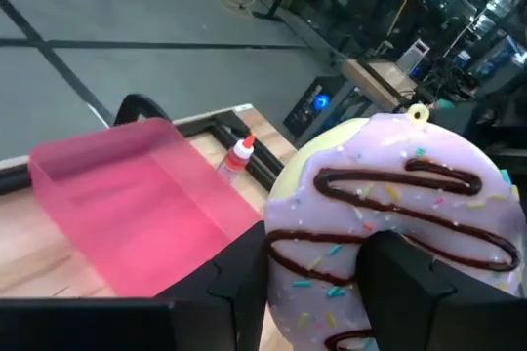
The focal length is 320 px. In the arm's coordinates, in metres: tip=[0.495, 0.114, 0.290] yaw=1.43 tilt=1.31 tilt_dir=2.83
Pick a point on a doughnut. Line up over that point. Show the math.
Doughnut: at (400, 219)
Where the gripper would land: (314, 233)
Gap right in the image ≈ 0.008 m
Gap up in the image ≈ -0.013 m, after correcting for the viewing angle (in raw pixels, the point is above the landing spot)
Image right, in the arm's axes = (cos(yaw), sin(yaw)) = (cos(1.43), sin(1.43)) = (0.140, 0.990)
Image up, in the arm's axes = (-sin(yaw), cos(yaw)) = (-0.990, 0.140)
Move = gap right × image right + gap up × image up = 0.008 × (0.140, 0.990) + (-0.013) × (-0.990, 0.140) = (0.014, 0.006) m
Target = tip + move = (0.495, 0.114) + (0.014, 0.006) = (0.509, 0.120) m
Length of the move = √(0.014² + 0.006²) = 0.015 m
Lined up before moving (within 0.02 m)? 0.015 < 0.02, so yes
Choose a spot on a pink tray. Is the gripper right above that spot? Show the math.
Pink tray: at (137, 214)
Where the gripper would land: (314, 233)
Gap right in the image ≈ -0.062 m
Gap up in the image ≈ 0.222 m
Image right, in the arm's axes = (cos(yaw), sin(yaw)) = (cos(1.43), sin(1.43)) = (0.140, 0.990)
Image up, in the arm's axes = (-sin(yaw), cos(yaw)) = (-0.990, 0.140)
Move = gap right × image right + gap up × image up = -0.062 × (0.140, 0.990) + 0.222 × (-0.990, 0.140) = (-0.228, -0.030) m
Target = tip + move = (0.495, 0.114) + (-0.228, -0.030) = (0.267, 0.084) m
Length of the move = √((-0.228)² + (-0.030)²) = 0.230 m
Lined up (within 0.02 m)? 0.230 ≥ 0.02, so no
